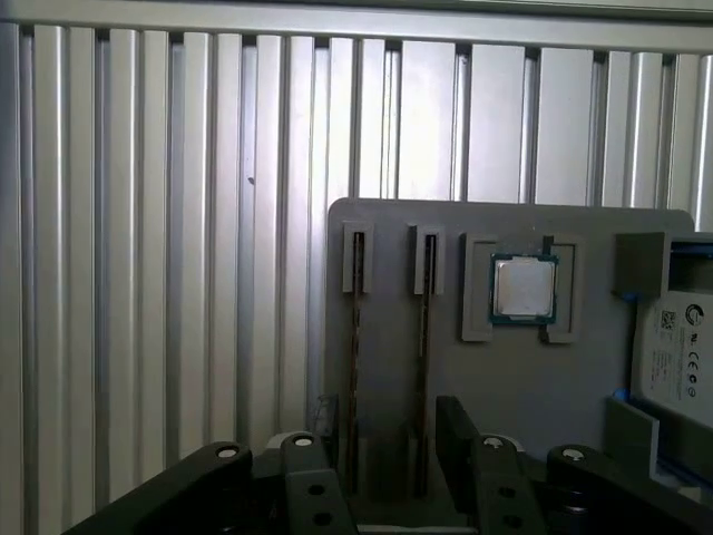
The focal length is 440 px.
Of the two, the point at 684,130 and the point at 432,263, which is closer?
the point at 432,263

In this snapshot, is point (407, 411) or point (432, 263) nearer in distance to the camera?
point (432, 263)

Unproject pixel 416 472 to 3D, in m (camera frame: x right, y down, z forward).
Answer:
(0.031, 0.104, 0.229)

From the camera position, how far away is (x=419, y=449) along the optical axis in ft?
0.763

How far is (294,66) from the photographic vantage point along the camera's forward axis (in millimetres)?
240

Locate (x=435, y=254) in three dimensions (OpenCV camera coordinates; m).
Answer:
(0.039, -0.009, 0.221)

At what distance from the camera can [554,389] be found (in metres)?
0.246

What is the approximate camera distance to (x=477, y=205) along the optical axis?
0.784 ft

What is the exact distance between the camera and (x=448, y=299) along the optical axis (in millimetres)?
239

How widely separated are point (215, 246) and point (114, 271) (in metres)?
0.058

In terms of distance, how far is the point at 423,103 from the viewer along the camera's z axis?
0.799ft

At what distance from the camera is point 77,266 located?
0.243 metres

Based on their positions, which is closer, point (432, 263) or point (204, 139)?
point (432, 263)

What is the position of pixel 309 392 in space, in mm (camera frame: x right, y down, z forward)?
(-27, 68, 250)

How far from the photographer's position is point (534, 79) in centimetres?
24.7

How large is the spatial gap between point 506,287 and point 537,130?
0.299 ft

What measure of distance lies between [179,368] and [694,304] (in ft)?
0.864

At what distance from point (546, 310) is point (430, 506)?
12.8 centimetres

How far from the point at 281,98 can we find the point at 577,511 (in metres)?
0.226

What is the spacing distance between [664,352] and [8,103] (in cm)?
36.8

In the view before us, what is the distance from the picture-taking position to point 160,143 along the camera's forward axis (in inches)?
9.47
